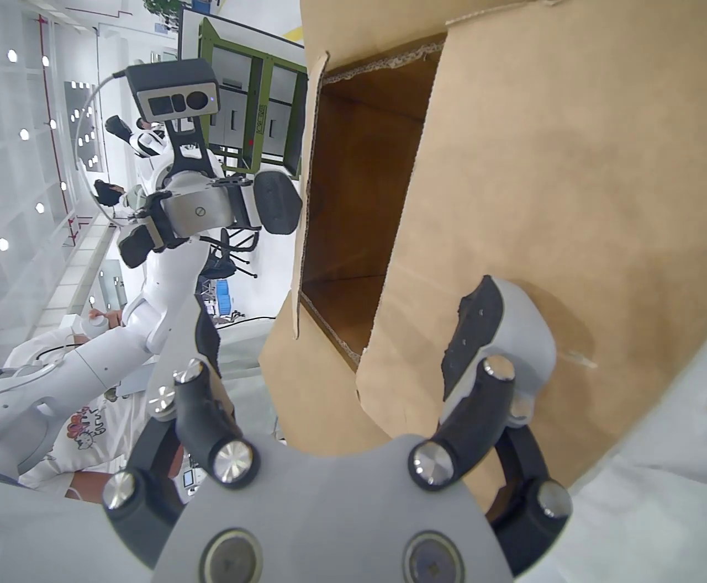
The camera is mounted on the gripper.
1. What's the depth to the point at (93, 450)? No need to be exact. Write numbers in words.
fifty-three centimetres
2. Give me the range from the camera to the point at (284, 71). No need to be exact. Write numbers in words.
one hundred forty-one centimetres
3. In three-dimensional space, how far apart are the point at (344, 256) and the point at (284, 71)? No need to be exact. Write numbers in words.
one hundred fifty-nine centimetres
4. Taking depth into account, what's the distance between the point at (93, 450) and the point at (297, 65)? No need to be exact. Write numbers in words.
one hundred seventy-seven centimetres
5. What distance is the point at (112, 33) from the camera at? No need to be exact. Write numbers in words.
three hundred ninety-seven centimetres
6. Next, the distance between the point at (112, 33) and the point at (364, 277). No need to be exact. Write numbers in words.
six hundred eighty-five centimetres
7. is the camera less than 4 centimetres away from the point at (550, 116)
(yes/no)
no
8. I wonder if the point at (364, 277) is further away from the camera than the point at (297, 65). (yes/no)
no
